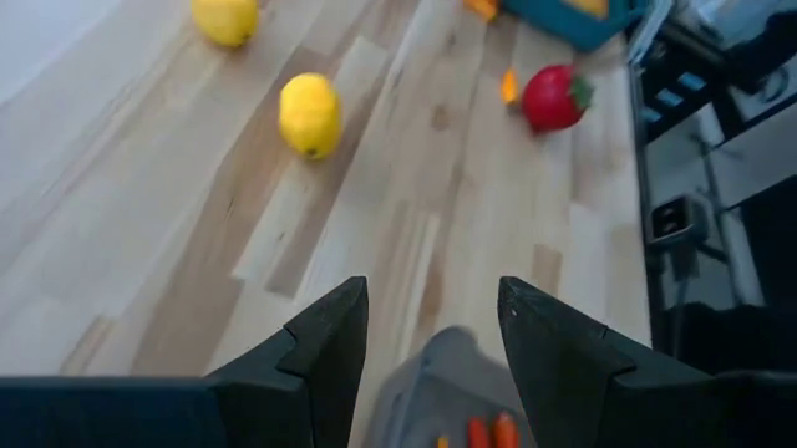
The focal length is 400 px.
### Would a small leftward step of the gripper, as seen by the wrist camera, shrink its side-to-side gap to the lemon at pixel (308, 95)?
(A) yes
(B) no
A

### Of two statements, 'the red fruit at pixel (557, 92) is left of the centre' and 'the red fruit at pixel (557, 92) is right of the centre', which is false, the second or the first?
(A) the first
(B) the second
A

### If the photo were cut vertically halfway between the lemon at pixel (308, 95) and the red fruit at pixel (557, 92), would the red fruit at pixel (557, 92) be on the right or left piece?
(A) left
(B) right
B

